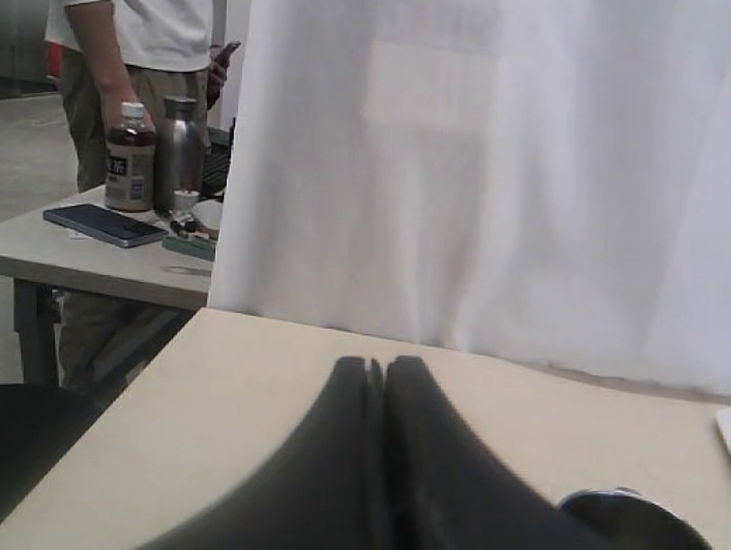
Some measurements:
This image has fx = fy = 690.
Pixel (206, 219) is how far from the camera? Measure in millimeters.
1009 mm

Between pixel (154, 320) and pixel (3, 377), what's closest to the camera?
pixel (154, 320)

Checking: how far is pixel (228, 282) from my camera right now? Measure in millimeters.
726 mm

